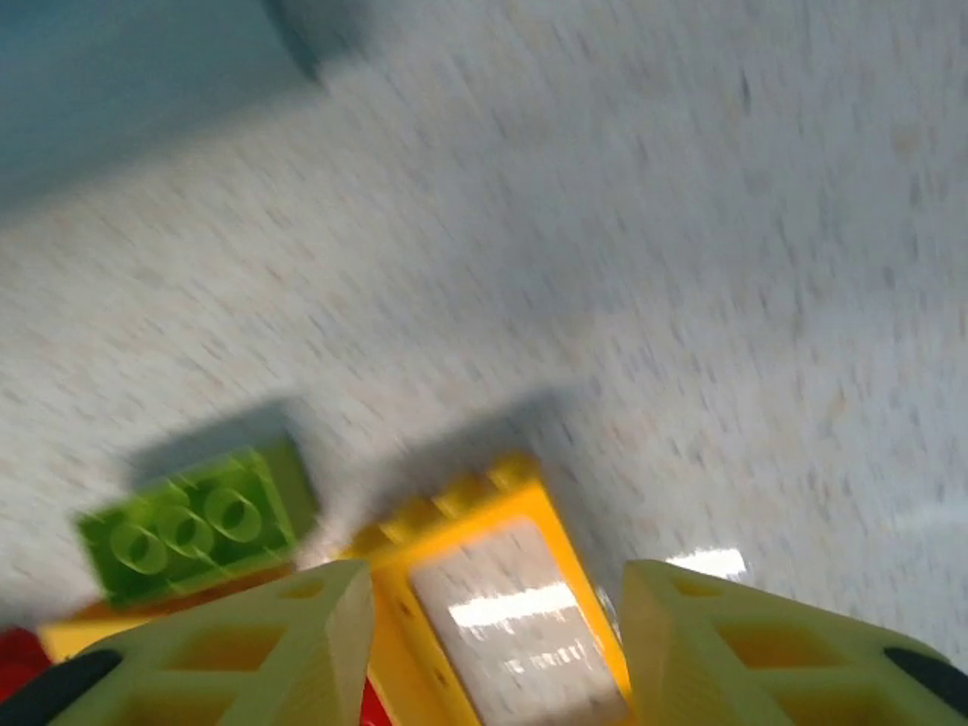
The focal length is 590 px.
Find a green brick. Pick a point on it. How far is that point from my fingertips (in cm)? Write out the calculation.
Where the fingertips would meet: pixel (495, 589), depth ≈ 9.3 cm
Green brick: pixel (197, 524), depth ≈ 17.0 cm
Forward = object depth - fingertip depth = 17.0 - 9.3 = 7.7 cm
Right of the fingertips ≈ -8.5 cm
Down from the fingertips ≈ 1.0 cm
Straight-line distance = sqrt(forward^2 + right^2 + down^2) = sqrt(7.7^2 + (-8.5)^2 + 1.0^2) = 11.5 cm
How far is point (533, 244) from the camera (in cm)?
17.5
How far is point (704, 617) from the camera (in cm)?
7.0
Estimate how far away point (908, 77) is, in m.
0.16
